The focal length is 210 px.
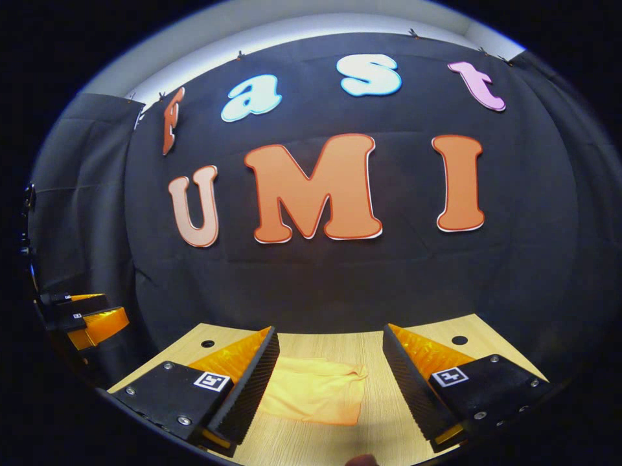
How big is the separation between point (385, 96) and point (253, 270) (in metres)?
0.706

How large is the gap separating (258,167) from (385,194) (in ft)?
1.138

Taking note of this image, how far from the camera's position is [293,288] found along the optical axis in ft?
1.995

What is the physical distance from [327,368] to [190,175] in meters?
0.793

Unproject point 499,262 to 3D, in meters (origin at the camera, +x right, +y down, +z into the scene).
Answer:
(0.599, 0.103, 0.456)

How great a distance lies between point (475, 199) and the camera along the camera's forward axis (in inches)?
17.08

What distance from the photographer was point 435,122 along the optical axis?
0.414 meters

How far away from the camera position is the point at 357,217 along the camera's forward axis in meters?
0.515

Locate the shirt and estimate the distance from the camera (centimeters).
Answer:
(313, 396), 32.6 centimeters

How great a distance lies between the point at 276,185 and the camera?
53.4 centimetres

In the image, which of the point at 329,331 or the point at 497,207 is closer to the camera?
the point at 497,207

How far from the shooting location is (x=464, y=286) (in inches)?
19.82

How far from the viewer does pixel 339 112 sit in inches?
18.44

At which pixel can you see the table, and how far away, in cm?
(375, 349), 49.5 cm

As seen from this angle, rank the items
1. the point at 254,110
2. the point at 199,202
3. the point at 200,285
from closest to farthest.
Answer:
the point at 254,110
the point at 199,202
the point at 200,285

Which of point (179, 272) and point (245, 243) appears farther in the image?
point (179, 272)

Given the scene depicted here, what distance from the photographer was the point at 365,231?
0.519 m

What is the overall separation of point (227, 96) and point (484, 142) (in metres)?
0.835

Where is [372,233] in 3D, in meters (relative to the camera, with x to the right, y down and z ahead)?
(0.159, 0.002, 0.518)
